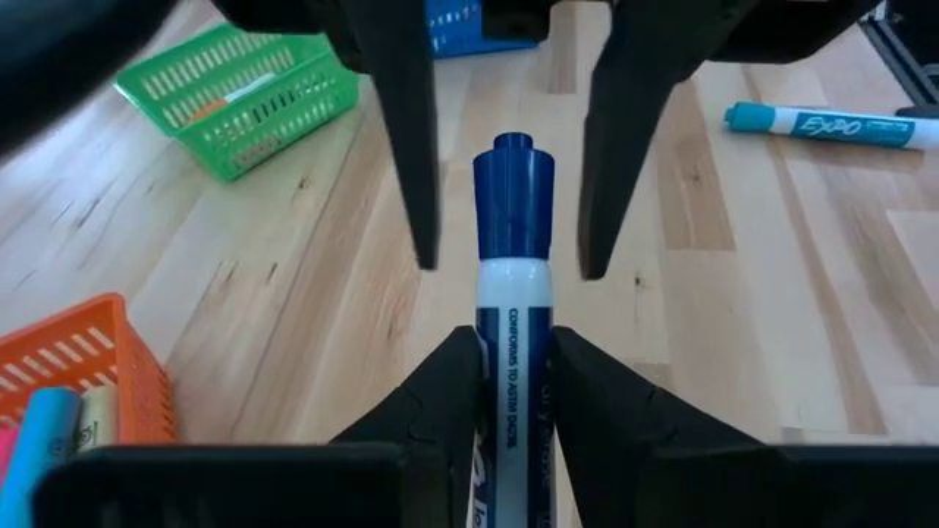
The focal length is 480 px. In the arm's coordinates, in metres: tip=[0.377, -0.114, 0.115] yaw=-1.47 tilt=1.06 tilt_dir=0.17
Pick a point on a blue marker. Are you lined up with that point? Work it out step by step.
Blue marker: at (514, 220)
Spot straight below the gripper: (516, 351)
Offset right in the picture ≈ 0.002 m
Offset up in the picture ≈ 0.015 m
Picture right, in the arm's axes = (cos(yaw), sin(yaw)) = (cos(-1.47), sin(-1.47)) = (0.101, -0.995)
Picture up, in the arm's axes = (-sin(yaw), cos(yaw)) = (0.995, 0.101)
Move = offset right × picture right + offset up × picture up = 0.002 × (0.101, -0.995) + 0.015 × (0.995, 0.101) = (0.015, 0.000) m
Target = tip + move = (0.377, -0.114) + (0.015, 0.000) = (0.392, -0.114) m
Length of the move = √(0.015² + 0.000²) = 0.015 m
Lined up (within 0.02 m)? 0.015 < 0.02, so yes
